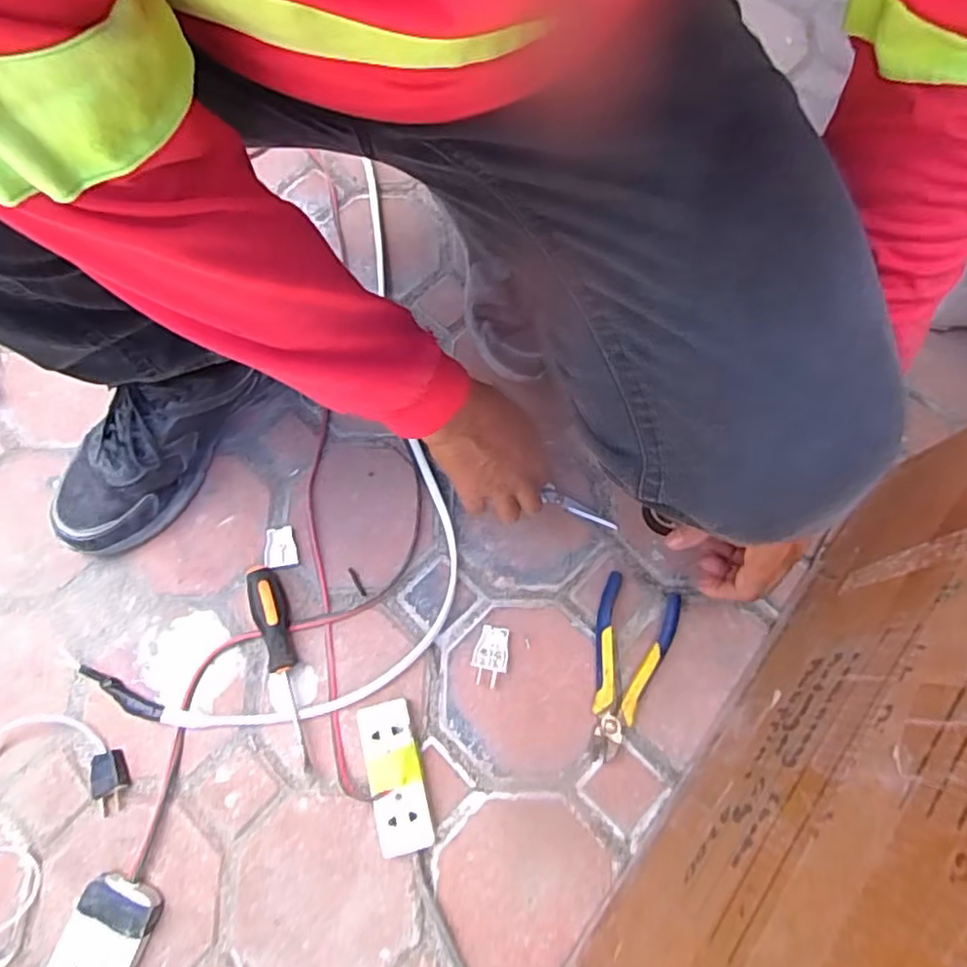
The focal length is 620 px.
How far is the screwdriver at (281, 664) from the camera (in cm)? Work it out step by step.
Edges: (264, 566), (304, 772)
True size across the view ≈ 18.5 cm
Size in the image = √((304 - 264)² + (772 - 566)²) = 210 px
Depth = focal length × true size / size in the image = 620 × 18.5 / 210 = 54.6 cm
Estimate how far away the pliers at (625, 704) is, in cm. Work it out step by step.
Edges: (667, 593), (613, 754)
True size across the view ≈ 14.9 cm
Size in the image = √((667 - 613)² + (754 - 593)²) = 170 px
Depth = focal length × true size / size in the image = 620 × 14.9 / 170 = 54.3 cm
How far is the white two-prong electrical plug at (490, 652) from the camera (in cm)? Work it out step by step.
Edges: (504, 627), (491, 688)
True size across the view ≈ 5.6 cm
Size in the image = √((504 - 491)² + (688 - 627)²) = 62 px
Depth = focal length × true size / size in the image = 620 × 5.6 / 62 = 56.0 cm
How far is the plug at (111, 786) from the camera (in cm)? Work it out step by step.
Edges: (107, 749), (107, 815)
True size across the view ≈ 5.5 cm
Size in the image = 815 - 749 = 66 px
Depth = focal length × true size / size in the image = 620 × 5.5 / 66 = 51.7 cm
